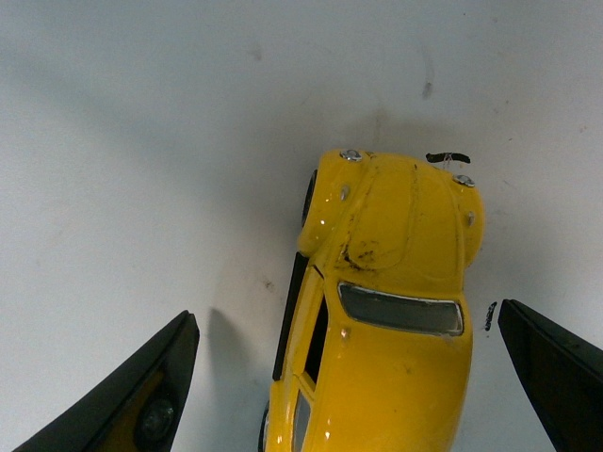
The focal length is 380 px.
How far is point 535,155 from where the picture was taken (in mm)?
123

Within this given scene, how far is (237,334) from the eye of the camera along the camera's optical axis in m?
0.108

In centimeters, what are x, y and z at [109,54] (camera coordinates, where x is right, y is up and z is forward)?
(-5.2, 4.8, 10.1)

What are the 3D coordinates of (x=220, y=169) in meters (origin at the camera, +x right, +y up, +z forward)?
(-0.023, 0.017, 0.106)

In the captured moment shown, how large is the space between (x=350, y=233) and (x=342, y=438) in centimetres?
4.2

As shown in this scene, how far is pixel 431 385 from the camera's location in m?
0.076

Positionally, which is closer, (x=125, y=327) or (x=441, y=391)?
(x=441, y=391)

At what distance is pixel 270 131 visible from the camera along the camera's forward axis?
0.351 feet

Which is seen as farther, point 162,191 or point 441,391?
point 162,191

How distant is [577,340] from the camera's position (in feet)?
0.258

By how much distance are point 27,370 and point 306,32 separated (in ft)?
0.404

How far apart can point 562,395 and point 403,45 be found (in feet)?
0.327

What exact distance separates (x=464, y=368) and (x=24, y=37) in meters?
0.136

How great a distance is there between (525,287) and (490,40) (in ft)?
0.264

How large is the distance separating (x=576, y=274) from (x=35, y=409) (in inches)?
6.78

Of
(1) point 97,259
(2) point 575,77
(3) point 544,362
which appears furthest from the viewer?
(2) point 575,77

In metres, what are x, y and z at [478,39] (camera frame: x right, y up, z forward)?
(0.055, 0.060, 0.116)

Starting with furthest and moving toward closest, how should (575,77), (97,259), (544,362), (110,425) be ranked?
(575,77), (97,259), (544,362), (110,425)

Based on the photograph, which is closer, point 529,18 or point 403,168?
point 403,168

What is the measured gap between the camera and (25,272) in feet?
0.333

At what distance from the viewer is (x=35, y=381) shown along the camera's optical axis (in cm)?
10.3

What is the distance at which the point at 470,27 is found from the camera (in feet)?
0.380

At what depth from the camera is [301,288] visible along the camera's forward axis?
0.098 meters
